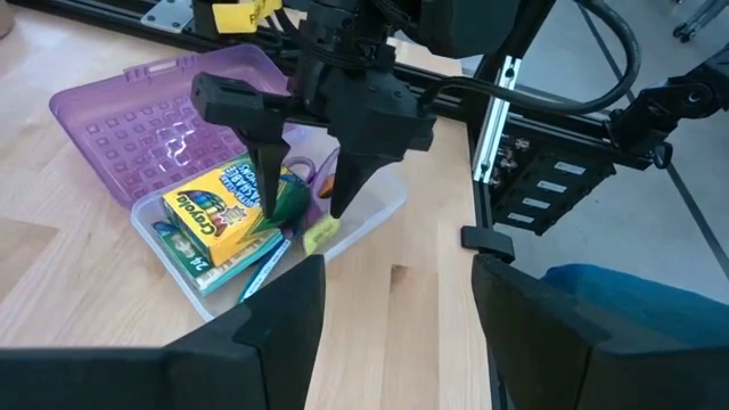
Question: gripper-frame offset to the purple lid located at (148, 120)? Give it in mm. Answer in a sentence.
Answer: For the tool tip to get to the purple lid located at (148, 120), move it 229 mm to the left, 14 mm up and 274 mm forward.

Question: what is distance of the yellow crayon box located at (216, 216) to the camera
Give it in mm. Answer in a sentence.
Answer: The camera is separated from the yellow crayon box located at (216, 216) by 288 mm.

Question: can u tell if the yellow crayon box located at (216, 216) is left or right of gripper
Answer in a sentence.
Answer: The yellow crayon box located at (216, 216) lies to the gripper's left.

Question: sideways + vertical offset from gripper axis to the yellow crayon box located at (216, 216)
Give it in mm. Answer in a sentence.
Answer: Move the gripper 129 mm to the left and 49 mm down.

